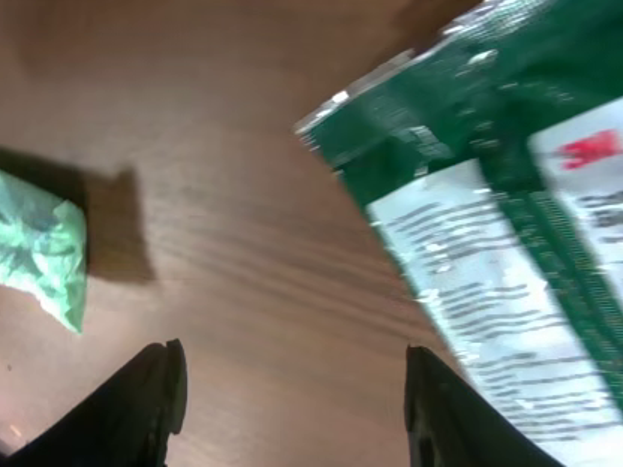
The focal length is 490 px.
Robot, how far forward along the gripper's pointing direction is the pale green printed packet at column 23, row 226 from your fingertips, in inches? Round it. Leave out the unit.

7

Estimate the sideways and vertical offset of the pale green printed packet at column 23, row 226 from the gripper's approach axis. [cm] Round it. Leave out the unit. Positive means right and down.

-15, 6

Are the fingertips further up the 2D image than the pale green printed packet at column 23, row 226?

no

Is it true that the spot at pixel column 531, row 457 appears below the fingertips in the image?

yes

